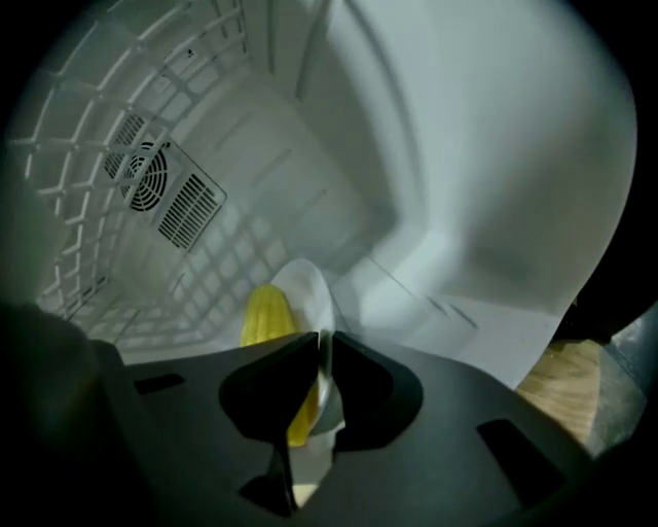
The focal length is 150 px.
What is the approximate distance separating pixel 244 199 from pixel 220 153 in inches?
2.49

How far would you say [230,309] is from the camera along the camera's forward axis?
22.2 centimetres

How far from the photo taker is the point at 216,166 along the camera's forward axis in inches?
5.65

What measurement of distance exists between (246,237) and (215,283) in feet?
0.298

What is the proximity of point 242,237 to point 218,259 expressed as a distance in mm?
50

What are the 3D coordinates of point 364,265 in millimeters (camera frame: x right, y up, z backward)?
(40, -3, -175)

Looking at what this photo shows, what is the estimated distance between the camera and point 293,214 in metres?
0.186

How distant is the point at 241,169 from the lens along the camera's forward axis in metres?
0.153

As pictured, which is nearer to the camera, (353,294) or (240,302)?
(353,294)

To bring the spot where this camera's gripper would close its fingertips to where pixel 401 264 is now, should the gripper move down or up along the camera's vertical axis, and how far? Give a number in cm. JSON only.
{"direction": "up", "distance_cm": 5.1}

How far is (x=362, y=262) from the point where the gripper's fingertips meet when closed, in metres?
0.100

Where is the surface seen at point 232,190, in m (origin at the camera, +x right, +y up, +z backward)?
(-0.117, 0.086, -0.161)

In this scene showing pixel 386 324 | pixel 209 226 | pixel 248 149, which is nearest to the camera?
pixel 386 324

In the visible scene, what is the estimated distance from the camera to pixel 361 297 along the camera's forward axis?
14.8 centimetres

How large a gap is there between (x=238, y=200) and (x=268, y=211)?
0.135 feet

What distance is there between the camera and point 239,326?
0.759ft

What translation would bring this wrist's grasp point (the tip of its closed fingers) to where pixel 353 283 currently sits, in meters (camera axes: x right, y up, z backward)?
(0.033, 0.029, -0.062)

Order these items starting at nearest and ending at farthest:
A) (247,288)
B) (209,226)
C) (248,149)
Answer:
(248,149) → (209,226) → (247,288)

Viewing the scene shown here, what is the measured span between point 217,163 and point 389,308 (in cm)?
24.0

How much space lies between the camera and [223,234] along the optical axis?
0.588ft

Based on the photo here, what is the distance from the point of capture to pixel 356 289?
160mm

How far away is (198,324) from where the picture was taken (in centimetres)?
22.1

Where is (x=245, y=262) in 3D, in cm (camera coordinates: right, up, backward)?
(-11.7, -0.1, -20.1)

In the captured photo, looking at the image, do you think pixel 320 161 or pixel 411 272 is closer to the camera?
pixel 411 272

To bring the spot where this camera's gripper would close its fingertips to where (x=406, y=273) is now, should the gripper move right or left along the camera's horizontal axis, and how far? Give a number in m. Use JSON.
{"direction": "right", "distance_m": 0.075}

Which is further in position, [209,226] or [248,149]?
[209,226]

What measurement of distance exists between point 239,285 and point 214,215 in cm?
10.4
